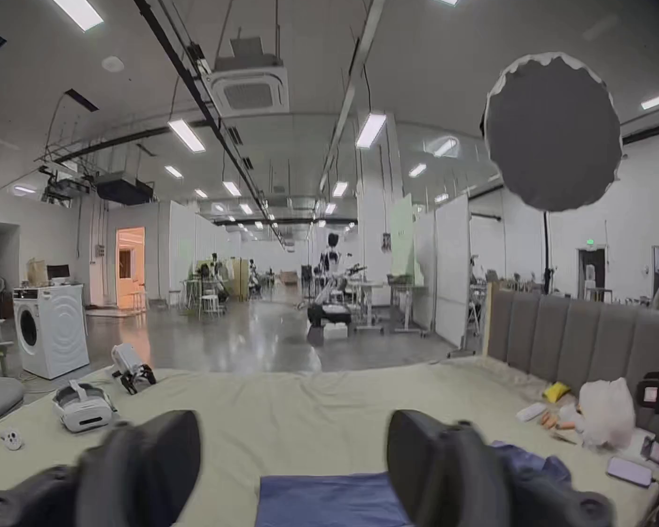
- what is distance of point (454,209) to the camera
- Looks like 305.1 cm.
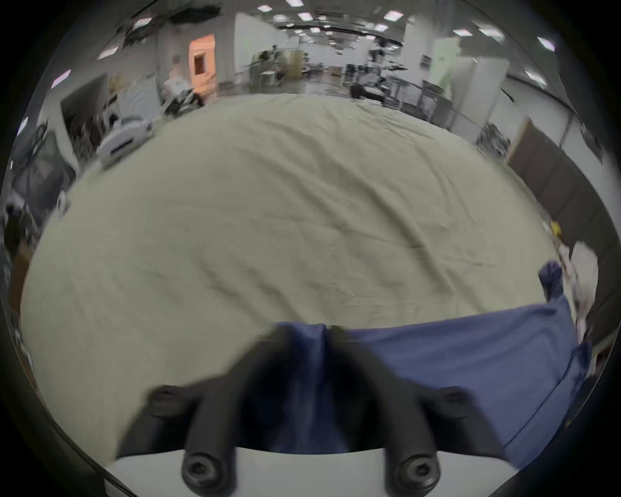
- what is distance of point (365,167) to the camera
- Looks like 21.8 cm.
